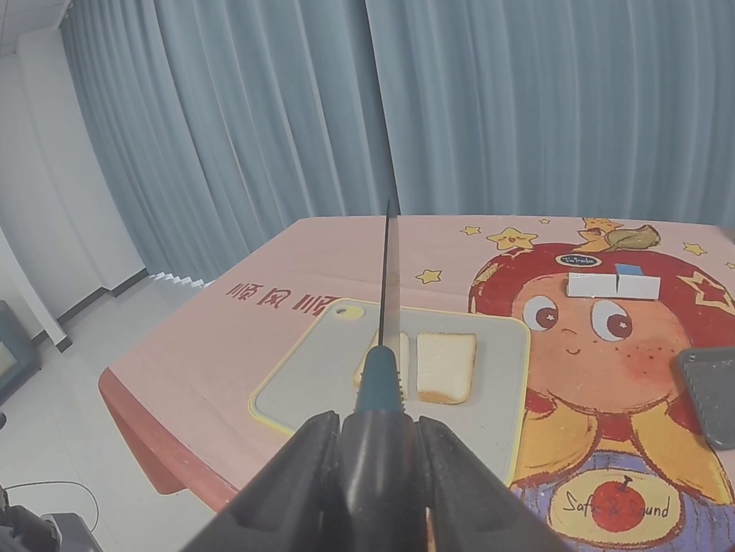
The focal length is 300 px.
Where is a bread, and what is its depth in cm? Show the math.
Position in the image: (447, 356)
Edges: (417, 368), (474, 368)
Size in pixels = 474 - 417 = 57 px
Actual size ≈ 5.4 cm
Distance = focal length * actual size / size in pixels = 300 * 5.4 / 57 = 28.4 cm
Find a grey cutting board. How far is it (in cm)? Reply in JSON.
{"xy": [312, 381], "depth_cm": 29.8}
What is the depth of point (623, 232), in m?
0.43
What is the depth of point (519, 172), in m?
0.94
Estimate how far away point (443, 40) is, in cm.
80.7
